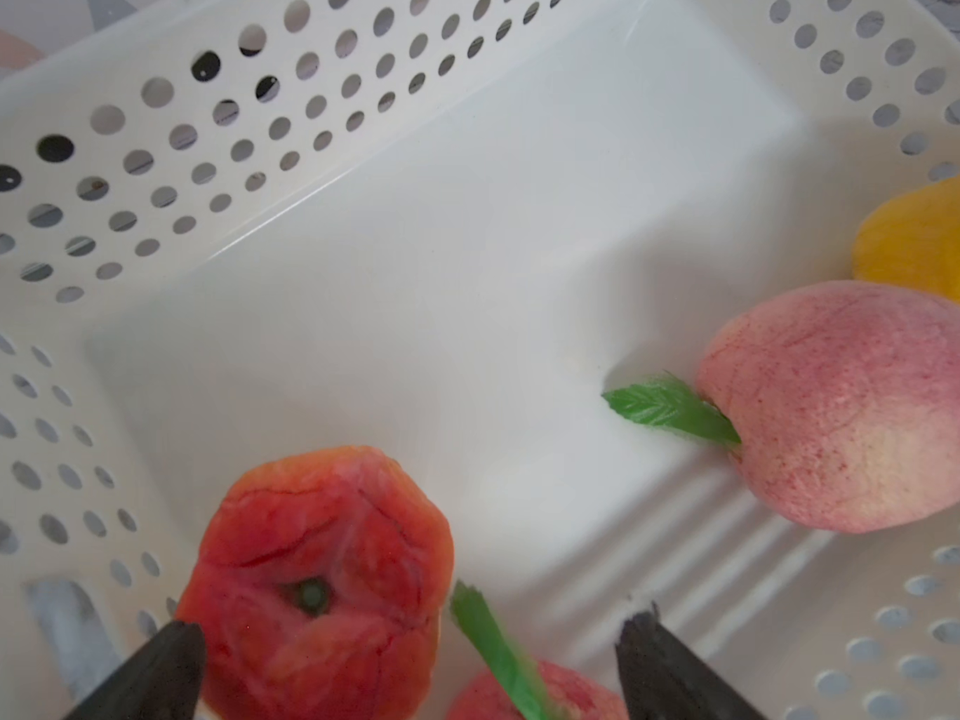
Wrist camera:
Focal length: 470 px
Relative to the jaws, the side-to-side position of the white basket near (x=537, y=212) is 52 mm right.
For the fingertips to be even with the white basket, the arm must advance 137 mm.
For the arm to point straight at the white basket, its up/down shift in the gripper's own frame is 56 mm up.
